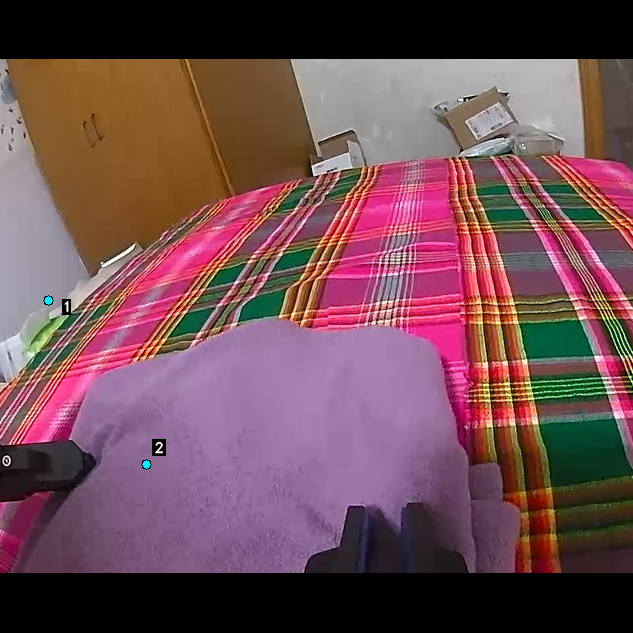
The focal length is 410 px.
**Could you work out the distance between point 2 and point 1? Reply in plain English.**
roughly 61.0 inches

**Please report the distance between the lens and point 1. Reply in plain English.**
Estimated at 53.1 inches.

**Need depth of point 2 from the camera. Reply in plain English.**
It's roughly 6.0 inches from the lens.

